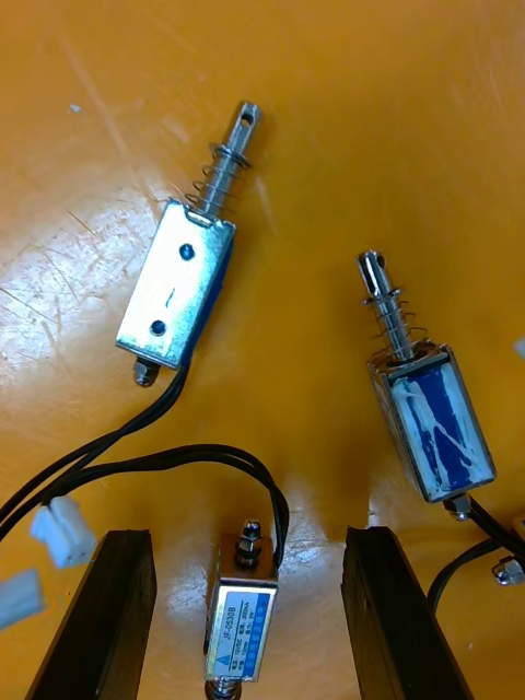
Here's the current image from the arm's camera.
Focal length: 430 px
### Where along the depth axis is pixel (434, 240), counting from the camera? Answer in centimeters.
Close to 9.4 centimeters.

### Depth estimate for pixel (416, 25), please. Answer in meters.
0.085 meters or so.

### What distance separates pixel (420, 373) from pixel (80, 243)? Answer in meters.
Somewhere around 0.076 meters.

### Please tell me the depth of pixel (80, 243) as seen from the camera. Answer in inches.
Around 3.6 inches.

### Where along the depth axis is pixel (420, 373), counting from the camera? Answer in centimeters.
Maybe 8.6 centimeters.

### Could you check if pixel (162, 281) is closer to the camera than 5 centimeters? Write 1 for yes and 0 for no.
0

